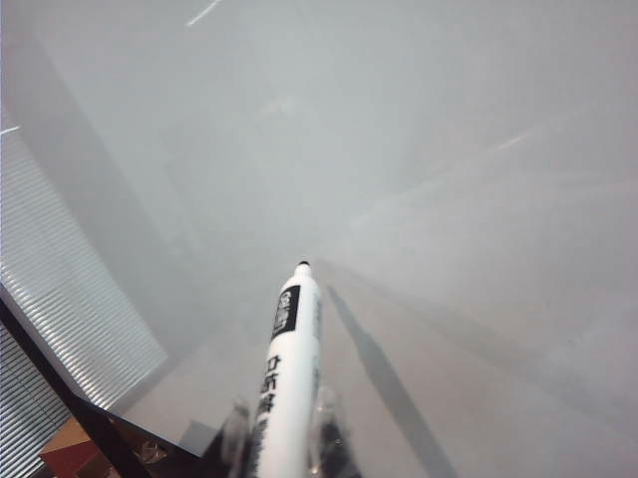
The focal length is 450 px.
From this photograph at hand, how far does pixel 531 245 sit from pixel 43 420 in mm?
2504

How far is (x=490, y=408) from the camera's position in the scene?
0.594 ft

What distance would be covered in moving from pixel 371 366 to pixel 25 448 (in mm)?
2440

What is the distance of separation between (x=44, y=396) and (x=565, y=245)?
8.178 ft

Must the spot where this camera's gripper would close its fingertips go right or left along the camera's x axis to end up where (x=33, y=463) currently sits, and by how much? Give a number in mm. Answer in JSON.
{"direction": "left", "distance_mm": 1309}

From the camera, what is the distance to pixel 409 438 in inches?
8.92

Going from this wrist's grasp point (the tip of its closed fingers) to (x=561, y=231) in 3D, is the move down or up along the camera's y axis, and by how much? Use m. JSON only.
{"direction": "up", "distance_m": 0.039}

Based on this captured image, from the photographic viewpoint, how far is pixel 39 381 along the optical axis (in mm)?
2091

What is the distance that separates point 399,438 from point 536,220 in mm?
145

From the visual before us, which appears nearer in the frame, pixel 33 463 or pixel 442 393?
pixel 442 393

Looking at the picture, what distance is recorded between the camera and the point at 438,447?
216mm

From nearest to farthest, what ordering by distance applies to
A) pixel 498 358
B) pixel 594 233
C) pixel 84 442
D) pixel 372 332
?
1. pixel 594 233
2. pixel 498 358
3. pixel 372 332
4. pixel 84 442

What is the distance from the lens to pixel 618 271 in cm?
12.7

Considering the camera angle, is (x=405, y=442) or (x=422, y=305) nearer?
(x=422, y=305)

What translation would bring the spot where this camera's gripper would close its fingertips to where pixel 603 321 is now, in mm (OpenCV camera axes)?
(91, -13, 38)

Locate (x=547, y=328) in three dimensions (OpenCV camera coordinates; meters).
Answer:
(0.072, 0.029, 0.147)

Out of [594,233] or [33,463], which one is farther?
[33,463]

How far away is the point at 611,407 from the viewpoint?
0.146 m

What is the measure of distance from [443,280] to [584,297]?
47 millimetres

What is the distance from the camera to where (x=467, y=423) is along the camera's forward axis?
0.195 metres

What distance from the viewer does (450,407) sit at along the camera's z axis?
196 millimetres

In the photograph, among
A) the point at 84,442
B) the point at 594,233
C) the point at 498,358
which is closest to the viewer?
the point at 594,233

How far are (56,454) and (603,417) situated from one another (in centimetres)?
231.7

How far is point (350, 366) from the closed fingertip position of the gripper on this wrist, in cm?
13.8

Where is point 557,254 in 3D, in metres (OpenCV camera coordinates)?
(0.070, 0.005, 0.137)

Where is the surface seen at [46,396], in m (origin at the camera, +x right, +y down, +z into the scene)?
(-1.283, 0.735, 2.095)

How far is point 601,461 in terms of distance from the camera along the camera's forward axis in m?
0.159
